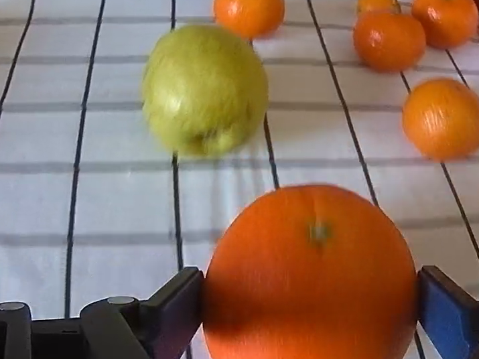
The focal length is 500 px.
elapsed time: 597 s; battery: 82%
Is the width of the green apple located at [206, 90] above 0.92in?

Yes.

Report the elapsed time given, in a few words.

597 s

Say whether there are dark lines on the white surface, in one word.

Yes

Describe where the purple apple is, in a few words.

It's green, not purple; upper middle

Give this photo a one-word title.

Fruit

